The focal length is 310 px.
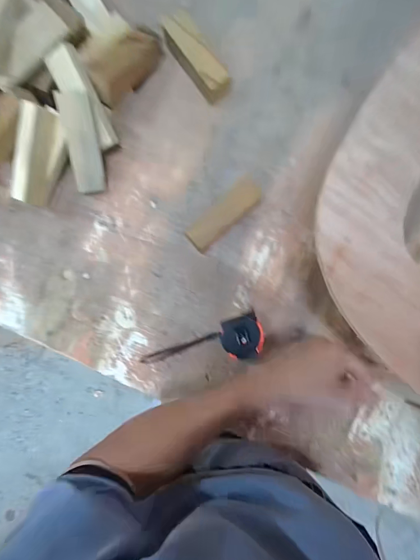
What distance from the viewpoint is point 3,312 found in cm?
49.4

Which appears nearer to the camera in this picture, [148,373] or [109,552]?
[109,552]

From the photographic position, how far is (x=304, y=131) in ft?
1.757

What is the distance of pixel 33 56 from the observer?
1.499ft

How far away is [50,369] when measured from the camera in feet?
3.986

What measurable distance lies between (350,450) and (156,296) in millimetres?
399

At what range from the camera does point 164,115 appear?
0.525 m

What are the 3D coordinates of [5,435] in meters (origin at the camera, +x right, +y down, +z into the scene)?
(-0.809, 0.619, 1.185)

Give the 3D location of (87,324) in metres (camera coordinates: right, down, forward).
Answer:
(-0.196, 0.074, 0.496)

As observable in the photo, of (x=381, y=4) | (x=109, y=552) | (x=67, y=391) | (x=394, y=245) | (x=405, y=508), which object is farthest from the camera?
(x=67, y=391)

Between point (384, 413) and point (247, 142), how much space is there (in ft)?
1.607

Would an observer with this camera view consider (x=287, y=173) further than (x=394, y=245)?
Yes

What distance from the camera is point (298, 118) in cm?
54.0

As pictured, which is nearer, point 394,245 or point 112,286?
point 394,245

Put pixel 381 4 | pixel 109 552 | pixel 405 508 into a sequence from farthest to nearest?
pixel 381 4, pixel 405 508, pixel 109 552

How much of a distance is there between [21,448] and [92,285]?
1102mm

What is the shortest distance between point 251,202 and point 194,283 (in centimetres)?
15.7

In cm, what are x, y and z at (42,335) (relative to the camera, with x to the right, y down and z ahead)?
(-26.6, 9.0, 49.0)

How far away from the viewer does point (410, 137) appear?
1.250ft

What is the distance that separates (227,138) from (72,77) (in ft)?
0.768

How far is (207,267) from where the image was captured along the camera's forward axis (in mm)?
508

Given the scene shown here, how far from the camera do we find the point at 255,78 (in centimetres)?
56.1

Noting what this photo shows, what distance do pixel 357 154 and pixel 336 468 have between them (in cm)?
45.9
